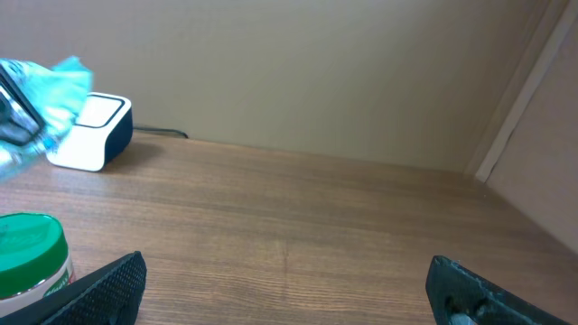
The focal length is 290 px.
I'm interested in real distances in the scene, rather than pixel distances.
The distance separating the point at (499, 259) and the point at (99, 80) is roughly 75.5 cm.
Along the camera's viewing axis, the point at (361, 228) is 43.8 cm out.
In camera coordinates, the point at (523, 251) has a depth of 46.2 cm.
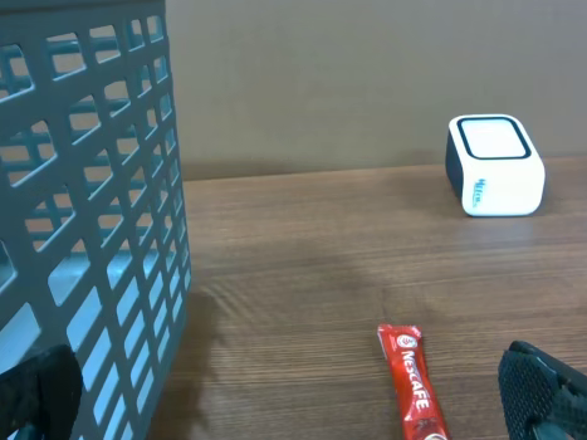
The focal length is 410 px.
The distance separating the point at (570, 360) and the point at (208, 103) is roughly 50.9 cm.
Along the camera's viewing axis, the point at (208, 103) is 58.1 cm out.
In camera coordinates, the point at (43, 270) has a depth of 14.1 cm.
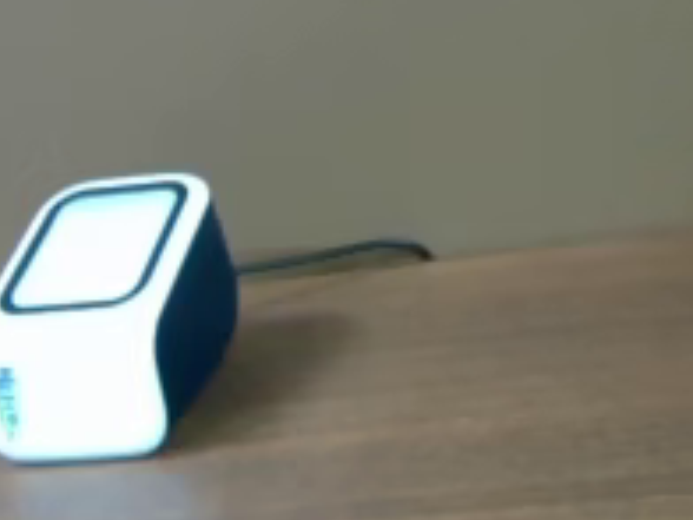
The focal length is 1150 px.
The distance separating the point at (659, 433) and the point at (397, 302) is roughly 20.0 cm.
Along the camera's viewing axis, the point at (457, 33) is 59.8 cm out.
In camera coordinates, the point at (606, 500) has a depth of 41.7 cm.
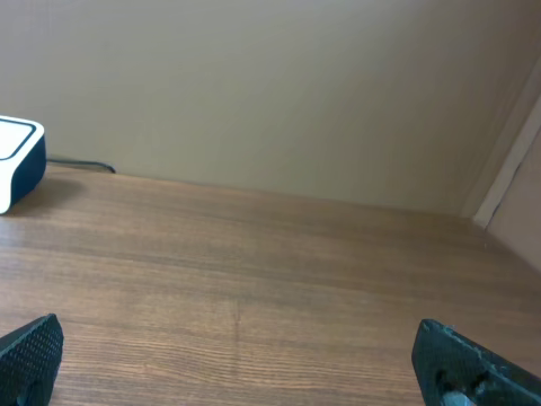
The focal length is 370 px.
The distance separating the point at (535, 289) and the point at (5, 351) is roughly 65.9 cm.
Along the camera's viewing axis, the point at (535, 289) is 55.7 cm out.
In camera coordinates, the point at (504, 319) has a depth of 46.6 cm.
